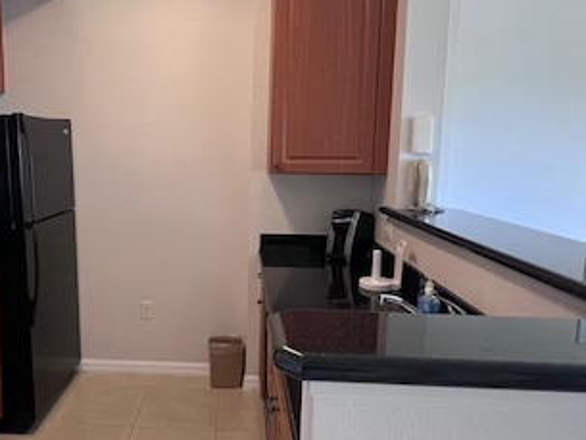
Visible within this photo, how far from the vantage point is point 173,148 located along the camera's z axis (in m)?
2.97

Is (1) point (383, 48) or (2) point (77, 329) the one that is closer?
(1) point (383, 48)

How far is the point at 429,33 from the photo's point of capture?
2.39 meters

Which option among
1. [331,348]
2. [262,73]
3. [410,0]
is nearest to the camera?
[331,348]

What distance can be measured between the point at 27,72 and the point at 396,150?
2188 millimetres

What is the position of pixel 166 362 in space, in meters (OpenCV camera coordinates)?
(-0.85, 0.92, 3.16)

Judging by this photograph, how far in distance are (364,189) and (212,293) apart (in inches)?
44.3

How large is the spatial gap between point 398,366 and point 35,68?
115 inches

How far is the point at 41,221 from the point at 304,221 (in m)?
1.48

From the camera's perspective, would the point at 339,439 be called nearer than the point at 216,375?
Yes

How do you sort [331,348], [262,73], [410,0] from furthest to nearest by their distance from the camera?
[262,73] > [410,0] > [331,348]

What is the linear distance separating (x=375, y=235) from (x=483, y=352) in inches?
78.0

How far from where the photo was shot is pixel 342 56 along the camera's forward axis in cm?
249

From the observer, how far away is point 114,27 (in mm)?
2818

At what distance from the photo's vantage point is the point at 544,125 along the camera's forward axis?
3172 mm

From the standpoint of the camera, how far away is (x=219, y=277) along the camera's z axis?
3.13 metres

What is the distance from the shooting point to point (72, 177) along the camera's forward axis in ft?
9.43

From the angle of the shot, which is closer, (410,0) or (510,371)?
(510,371)

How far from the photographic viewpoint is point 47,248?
2498mm

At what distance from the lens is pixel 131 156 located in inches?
116

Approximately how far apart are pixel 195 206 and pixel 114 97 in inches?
32.8

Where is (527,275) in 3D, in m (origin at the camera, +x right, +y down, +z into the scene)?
(0.58, 0.14, 1.42)

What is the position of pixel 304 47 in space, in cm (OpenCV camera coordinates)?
(3, -84, 244)
